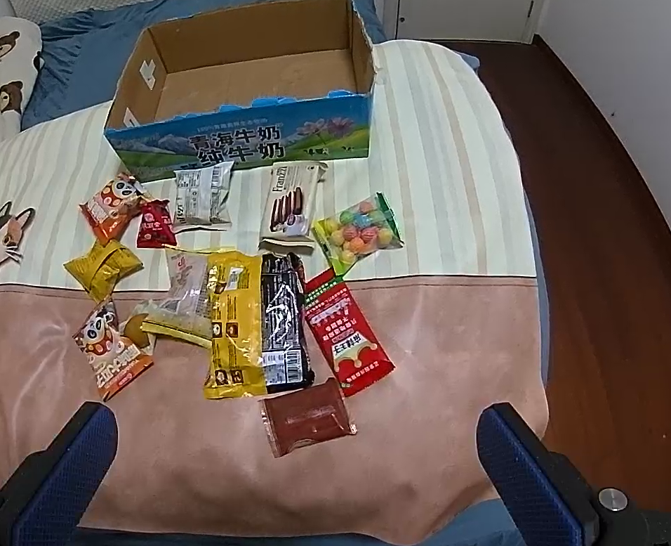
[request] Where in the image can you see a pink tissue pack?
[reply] pink tissue pack not found
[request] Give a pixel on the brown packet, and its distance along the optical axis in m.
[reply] (308,416), 0.475 metres
